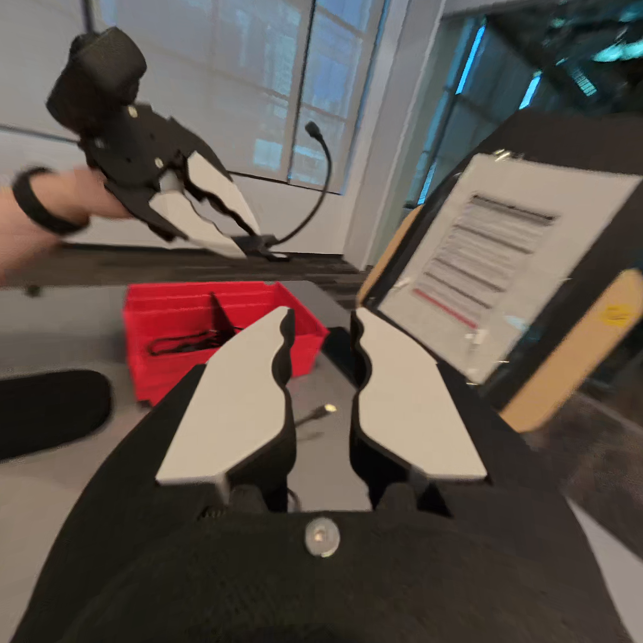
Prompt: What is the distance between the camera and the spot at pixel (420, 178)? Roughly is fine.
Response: 4.1 m

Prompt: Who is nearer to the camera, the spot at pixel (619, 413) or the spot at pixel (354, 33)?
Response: the spot at pixel (619, 413)

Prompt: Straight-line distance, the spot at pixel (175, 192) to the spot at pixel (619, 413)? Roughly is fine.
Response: 3.0 m

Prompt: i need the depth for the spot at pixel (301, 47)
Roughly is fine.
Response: 2.6 m

